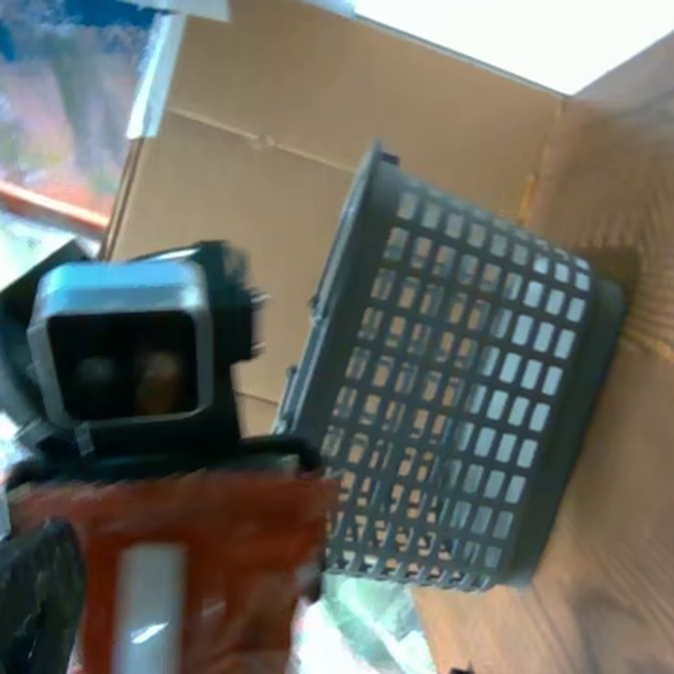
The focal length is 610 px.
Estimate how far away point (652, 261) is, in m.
0.56
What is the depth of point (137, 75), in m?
0.89
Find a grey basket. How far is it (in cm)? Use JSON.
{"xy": [442, 382], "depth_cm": 54.0}
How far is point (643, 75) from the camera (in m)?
0.70
